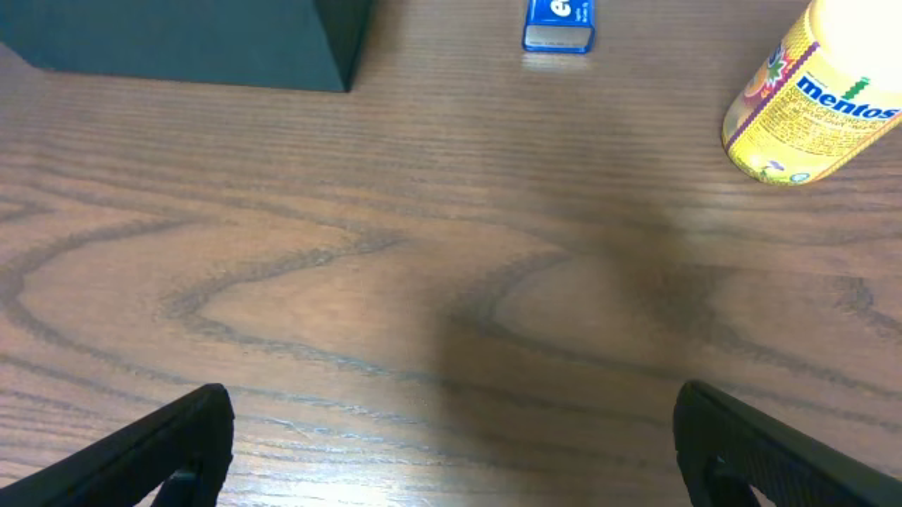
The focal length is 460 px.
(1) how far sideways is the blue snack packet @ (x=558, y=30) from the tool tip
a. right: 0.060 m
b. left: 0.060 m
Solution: a
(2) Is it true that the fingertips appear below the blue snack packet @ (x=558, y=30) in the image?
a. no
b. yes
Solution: b
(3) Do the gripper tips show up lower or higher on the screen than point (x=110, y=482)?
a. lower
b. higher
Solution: b
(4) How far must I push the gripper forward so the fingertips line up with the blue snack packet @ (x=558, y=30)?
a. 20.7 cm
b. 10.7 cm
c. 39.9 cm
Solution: a
